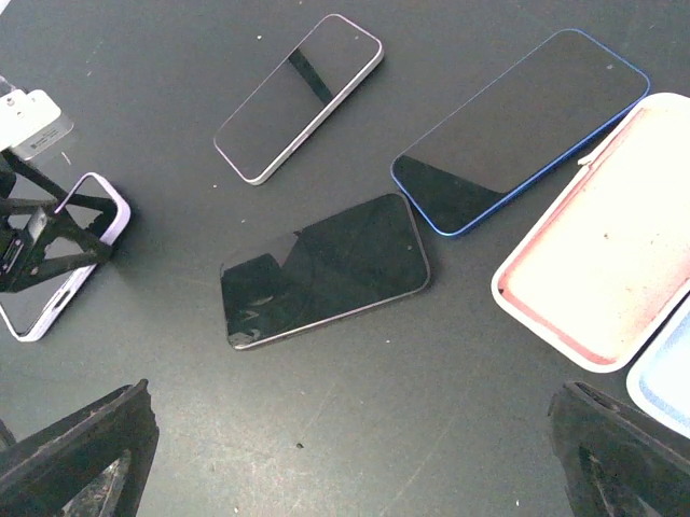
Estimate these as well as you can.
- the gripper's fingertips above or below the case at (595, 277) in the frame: below
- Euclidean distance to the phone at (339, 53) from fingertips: 30.4 centimeters
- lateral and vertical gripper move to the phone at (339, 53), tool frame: 1.0 centimeters left, 7.4 centimeters up
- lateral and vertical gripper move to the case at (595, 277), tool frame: 13.1 centimeters right, 3.4 centimeters down
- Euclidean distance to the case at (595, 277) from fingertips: 18.6 centimeters
